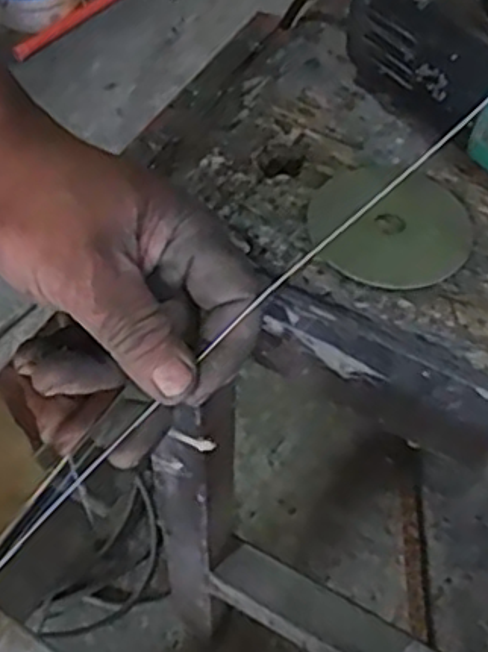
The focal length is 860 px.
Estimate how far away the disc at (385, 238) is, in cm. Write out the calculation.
Opposite edges: (306, 228), (473, 228)
Actual span: about 8.7 cm
Span in the image = 473 - 306 = 167 px
Depth = focal length * actual span / span in the image = 860 * 8.7 / 167 = 44.8 cm
